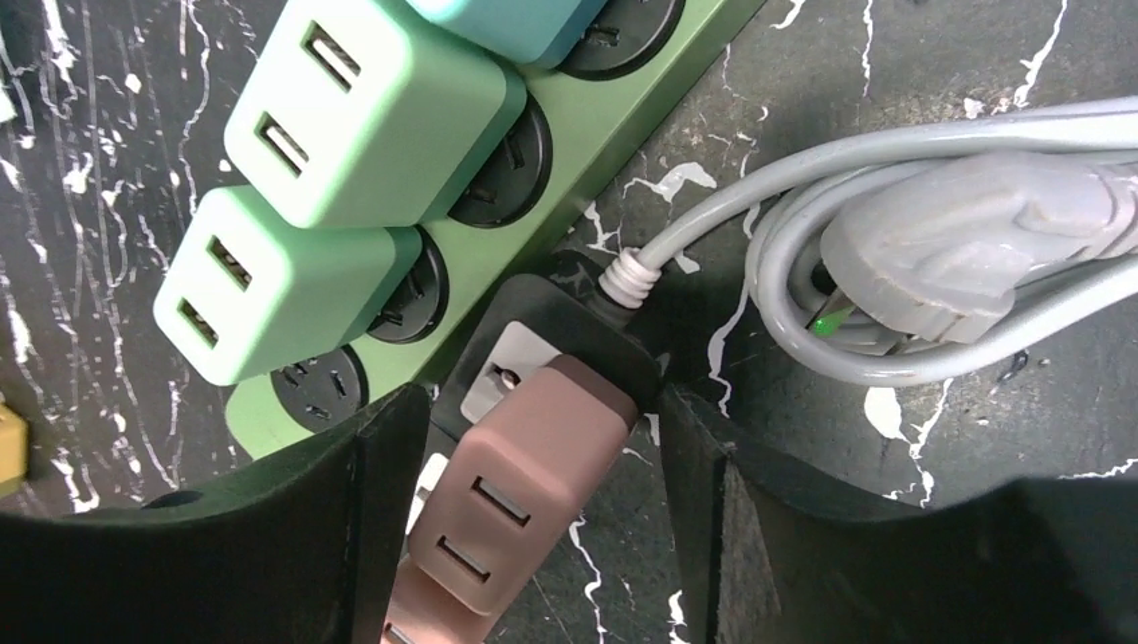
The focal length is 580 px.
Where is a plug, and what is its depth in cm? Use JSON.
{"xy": [274, 291], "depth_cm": 11.2}
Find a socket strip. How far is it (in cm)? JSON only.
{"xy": [603, 130], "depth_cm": 13.1}
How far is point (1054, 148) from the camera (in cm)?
10.4
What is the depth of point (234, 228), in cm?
11.1
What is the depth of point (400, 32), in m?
0.090
